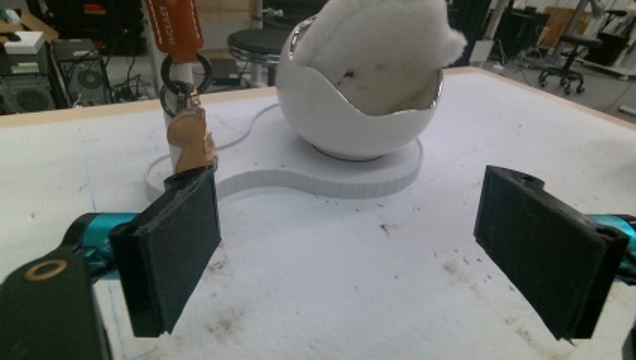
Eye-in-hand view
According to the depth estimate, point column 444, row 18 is 22cm from the camera.
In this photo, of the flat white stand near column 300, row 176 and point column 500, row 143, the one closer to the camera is the flat white stand near column 300, row 176.
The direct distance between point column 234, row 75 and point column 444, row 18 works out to 211cm.
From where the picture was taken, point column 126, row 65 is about 216cm away.
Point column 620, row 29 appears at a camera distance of 322cm.
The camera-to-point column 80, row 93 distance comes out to 134cm.
